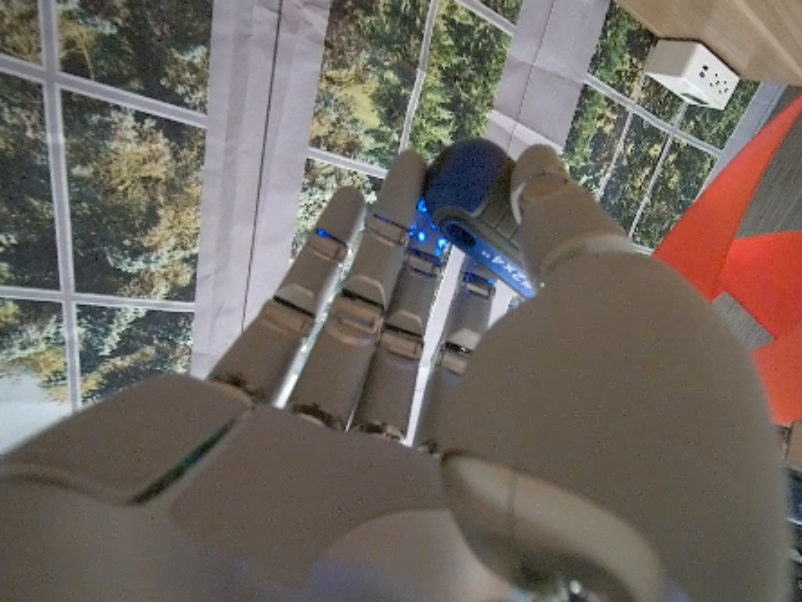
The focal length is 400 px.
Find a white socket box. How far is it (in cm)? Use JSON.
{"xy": [696, 71], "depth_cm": 59.3}
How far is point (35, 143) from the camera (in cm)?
36.2
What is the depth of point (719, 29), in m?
0.519
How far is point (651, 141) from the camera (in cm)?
72.1
